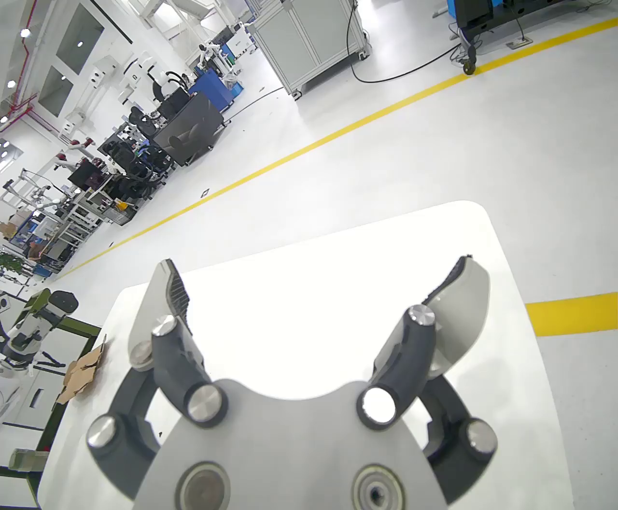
Q: Could you estimate how far the surface at (136, 192) is from the camera?
[A] 5.44 meters [B] 3.86 meters [C] 2.73 meters [D] 7.67 meters
A: C
Q: Can you tell how far the surface at (200, 112) is from the camera?
[A] 1.24 meters [B] 4.75 meters [C] 0.63 meters [D] 2.43 meters
A: D
Q: How much more distant than the surface at (477, 312) is the surface at (242, 147)?
[A] 1.45 meters [B] 2.61 meters [C] 4.72 meters
A: B
Q: The surface at (369, 103) vs the surface at (286, 62): is the first one nearer the camera?
[A] No [B] Yes
A: B
Q: depth from camera for the surface at (87, 387)
[A] 0.53 meters [B] 0.27 meters
A: A
Q: How far is the surface at (136, 192) located from the surface at (242, 147)?
[A] 1.42 meters [B] 6.58 meters [C] 14.15 meters [D] 3.06 meters
A: A
